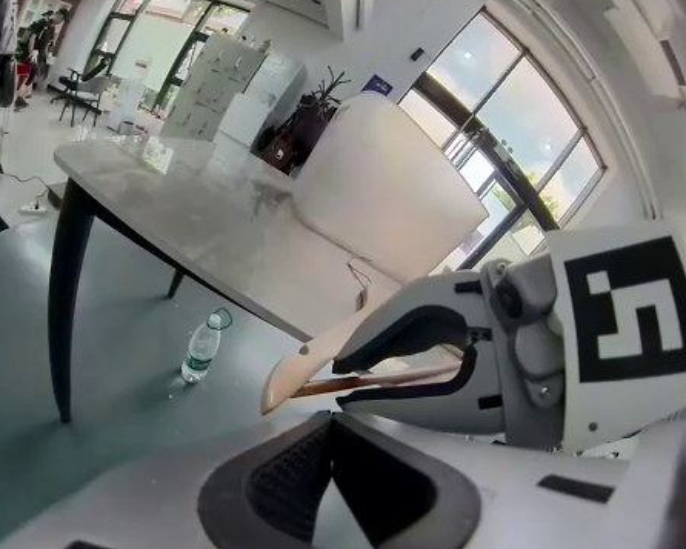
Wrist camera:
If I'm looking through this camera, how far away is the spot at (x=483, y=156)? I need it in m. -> Roughly 3.16 m from the viewpoint.
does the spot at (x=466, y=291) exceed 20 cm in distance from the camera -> No.
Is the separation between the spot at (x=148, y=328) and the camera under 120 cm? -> Yes.
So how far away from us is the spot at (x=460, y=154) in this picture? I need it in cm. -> 292 cm from the camera.
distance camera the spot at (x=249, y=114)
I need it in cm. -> Looks like 235 cm.
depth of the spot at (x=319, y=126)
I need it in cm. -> It's 223 cm away.
